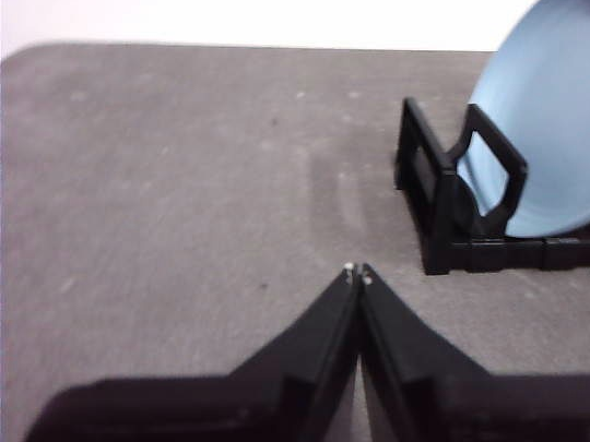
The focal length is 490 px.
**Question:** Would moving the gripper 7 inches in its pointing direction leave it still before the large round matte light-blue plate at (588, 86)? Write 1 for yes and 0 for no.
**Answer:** 1

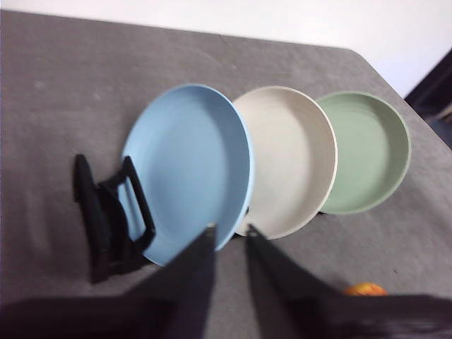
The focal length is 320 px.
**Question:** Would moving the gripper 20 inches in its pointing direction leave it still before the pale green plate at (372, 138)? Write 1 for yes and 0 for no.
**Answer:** 0

